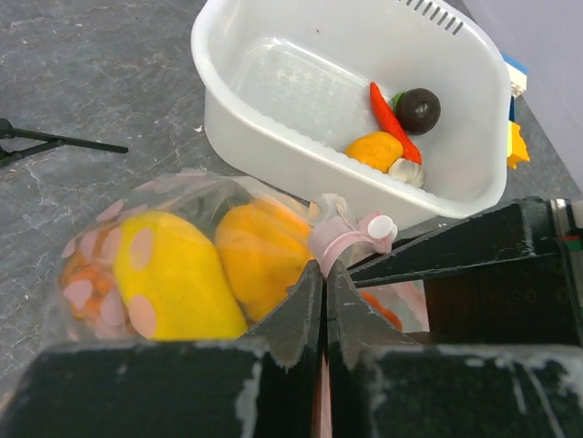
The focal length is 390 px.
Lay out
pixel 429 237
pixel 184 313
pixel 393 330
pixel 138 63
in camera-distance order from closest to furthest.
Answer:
pixel 393 330, pixel 429 237, pixel 184 313, pixel 138 63

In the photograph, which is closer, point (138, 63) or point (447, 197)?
point (447, 197)

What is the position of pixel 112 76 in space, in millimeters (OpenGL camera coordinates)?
(-201, 162, -466)

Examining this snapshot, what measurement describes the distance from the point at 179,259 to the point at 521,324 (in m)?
0.19

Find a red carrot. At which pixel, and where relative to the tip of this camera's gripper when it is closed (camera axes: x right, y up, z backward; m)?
(386, 109), offset (0.122, 0.173, -0.397)

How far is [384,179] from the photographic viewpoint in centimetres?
34.4

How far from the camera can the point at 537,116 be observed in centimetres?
71.5

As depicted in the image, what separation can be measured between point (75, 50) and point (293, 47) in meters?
0.27

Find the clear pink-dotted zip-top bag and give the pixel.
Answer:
[156,196]

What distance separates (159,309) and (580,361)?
23.6 centimetres

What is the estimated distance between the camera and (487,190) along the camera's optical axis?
0.38m

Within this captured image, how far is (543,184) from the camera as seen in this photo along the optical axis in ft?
2.10

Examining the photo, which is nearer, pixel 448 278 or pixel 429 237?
pixel 429 237

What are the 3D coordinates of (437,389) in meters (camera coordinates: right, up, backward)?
(0.012, -0.014, -0.030)

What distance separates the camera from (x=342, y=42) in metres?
0.55

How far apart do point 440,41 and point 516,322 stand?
0.46 metres

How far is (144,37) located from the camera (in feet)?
1.63

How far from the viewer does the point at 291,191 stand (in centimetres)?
46.2

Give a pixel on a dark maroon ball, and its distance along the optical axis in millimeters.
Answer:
(418, 109), 528 millimeters

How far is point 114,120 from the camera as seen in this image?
448mm
